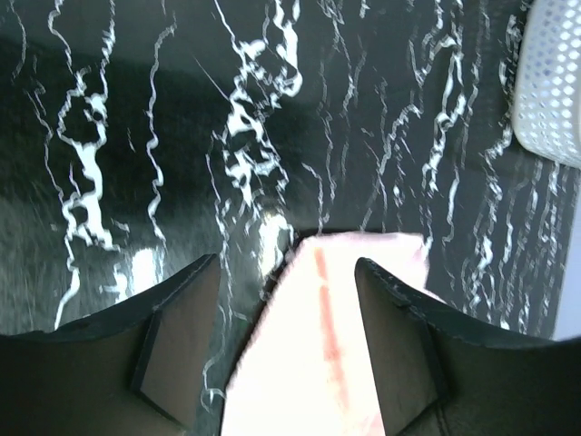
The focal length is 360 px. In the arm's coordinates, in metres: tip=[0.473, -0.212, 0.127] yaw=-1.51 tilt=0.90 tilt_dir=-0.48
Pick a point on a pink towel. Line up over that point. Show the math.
Pink towel: at (301, 381)
Spot straight below the gripper: (197, 229)
Error right in the picture ≈ 0.093 m
Error up in the picture ≈ -0.145 m
Picture right, in the arm's axes = (cos(yaw), sin(yaw)) = (cos(-1.51), sin(-1.51)) = (0.061, -0.998)
Picture up, in the arm's axes = (-sin(yaw), cos(yaw)) = (0.998, 0.061)
Move = error right × picture right + error up × picture up = 0.093 × (0.061, -0.998) + (-0.145) × (0.998, 0.061) = (-0.139, -0.102) m
Target = tip + move = (0.473, -0.212) + (-0.139, -0.102) = (0.334, -0.314) m
Length of the move = √((-0.139)² + (-0.102)²) = 0.172 m
Lined up before the move (within 0.02 m)? 0.172 ≥ 0.02, so no
